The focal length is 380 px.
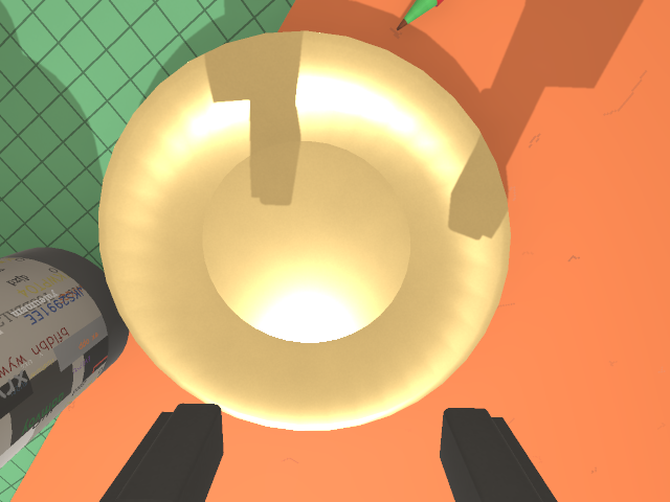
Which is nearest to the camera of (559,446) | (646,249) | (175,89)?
(175,89)

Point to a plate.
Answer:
(304, 230)

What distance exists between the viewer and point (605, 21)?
12.7cm

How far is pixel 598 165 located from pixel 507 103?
0.041m

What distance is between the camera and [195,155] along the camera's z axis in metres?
0.134

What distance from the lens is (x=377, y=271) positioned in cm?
14.9

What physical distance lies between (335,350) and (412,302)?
37 mm

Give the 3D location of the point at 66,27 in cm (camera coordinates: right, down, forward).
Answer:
(-9.5, -7.9, 13.6)

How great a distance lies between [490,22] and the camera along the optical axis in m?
0.129

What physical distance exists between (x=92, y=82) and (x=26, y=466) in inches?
7.32

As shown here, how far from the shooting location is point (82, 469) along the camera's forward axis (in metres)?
0.185

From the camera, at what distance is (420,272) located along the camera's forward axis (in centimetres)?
14.6

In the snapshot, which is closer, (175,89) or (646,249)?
(175,89)

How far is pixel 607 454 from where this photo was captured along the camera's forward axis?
17.3 cm

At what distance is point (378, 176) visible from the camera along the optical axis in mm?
140

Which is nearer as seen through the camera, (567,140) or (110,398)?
(567,140)

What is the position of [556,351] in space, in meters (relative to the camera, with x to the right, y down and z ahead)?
(0.092, 0.042, 0.160)

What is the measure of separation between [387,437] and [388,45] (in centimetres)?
16.1
